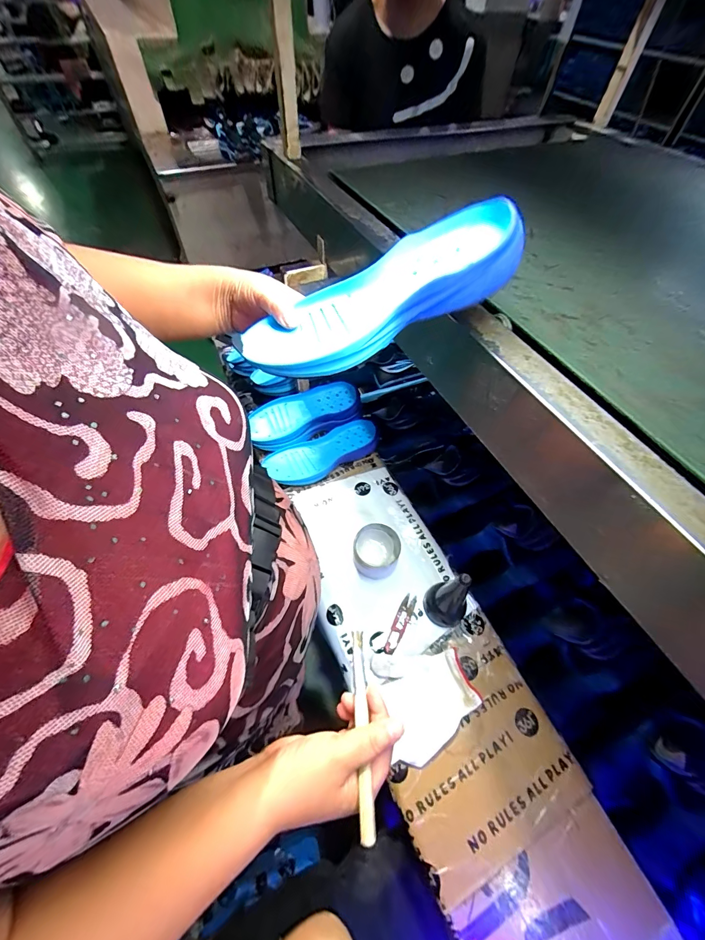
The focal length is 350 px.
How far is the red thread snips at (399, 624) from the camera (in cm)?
57.7
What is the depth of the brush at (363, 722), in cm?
29.7
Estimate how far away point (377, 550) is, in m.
0.60
